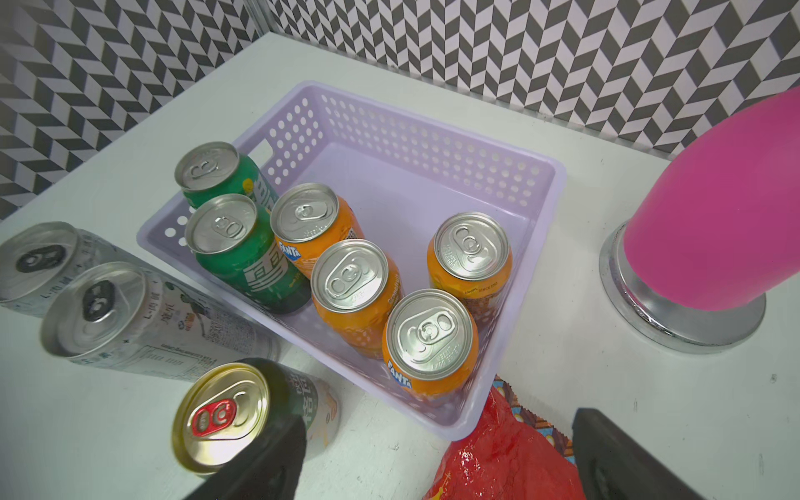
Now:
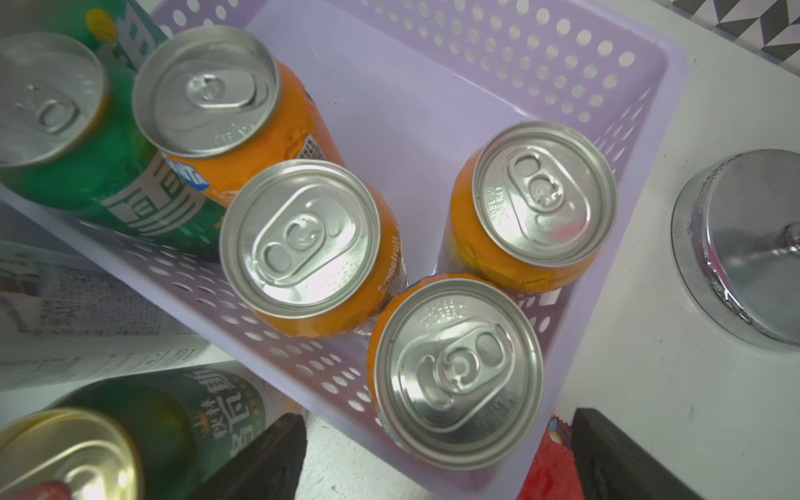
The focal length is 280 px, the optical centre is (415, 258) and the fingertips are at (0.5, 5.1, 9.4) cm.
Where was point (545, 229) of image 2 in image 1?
[473, 263]
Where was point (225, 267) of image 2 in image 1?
[313, 291]
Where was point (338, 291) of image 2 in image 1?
[367, 300]
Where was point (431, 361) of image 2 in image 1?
[414, 330]
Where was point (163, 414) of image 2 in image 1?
[275, 373]
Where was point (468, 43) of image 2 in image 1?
[444, 167]
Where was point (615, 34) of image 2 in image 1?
[524, 158]
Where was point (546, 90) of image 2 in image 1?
[495, 189]
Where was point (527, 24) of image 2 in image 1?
[475, 157]
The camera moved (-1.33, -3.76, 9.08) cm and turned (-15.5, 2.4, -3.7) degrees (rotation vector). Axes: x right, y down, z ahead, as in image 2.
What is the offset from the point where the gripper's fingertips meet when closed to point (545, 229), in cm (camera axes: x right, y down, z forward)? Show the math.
In image 1: (473, 263)
Lens distortion: small
Without the rotation = (473, 263) rotated by (15.5, -2.4, 3.7) degrees = (464, 190)
Disparity in x = 464 - 545 = -81 px
Pixels from centre = 464 - 415 = 49 px
Depth = (focal length * move right - pixels from centre * move ahead) / disparity = (280 * (-1.33) - 49 * 9.08) / (-81) = (-372.4 - 444.92) / (-81) = -817.32 / (-81) = 10.1 cm
Right of the camera = (x - centre x) * depth / focal length = (545 - 415) * 10.1 / 280 = 4.7 cm
Down from the camera = (y - centre y) * depth / focal length = (229 - 258) * 10.1 / 280 = -1.0 cm
From the fingertips = (right, down, depth) - fingertips = (4.7, -1.0, 10.1) - (0.5, 5.1, 9.4) = (4.2, -6.1, 0.7) cm
Is that point where the fingertips would close? no
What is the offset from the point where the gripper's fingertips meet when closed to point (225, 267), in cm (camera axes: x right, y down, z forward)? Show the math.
In image 1: (313, 291)
Lens distortion: small
Without the rotation = (313, 291) rotated by (15.5, -2.4, 3.7) degrees = (299, 207)
Disparity in x = 299 - 225 = 74 px
Pixels from centre = 299 - 415 = -116 px
Depth = (focal length * move right - pixels from centre * move ahead) / disparity = (280 * (-1.33) - (-116) * 9.08) / 74 = (-372.4 - (-1053.28)) / 74 = 680.88 / 74 = 9.2 cm
Right of the camera = (x - centre x) * depth / focal length = (225 - 415) * 9.2 / 280 = -6.2 cm
Down from the camera = (y - centre y) * depth / focal length = (267 - 258) * 9.2 / 280 = 0.3 cm
From the fingertips = (right, down, depth) - fingertips = (-6.2, 0.3, 9.2) - (0.5, 5.1, 9.4) = (-6.7, -4.8, -0.2) cm
Is that point where the fingertips would close? no
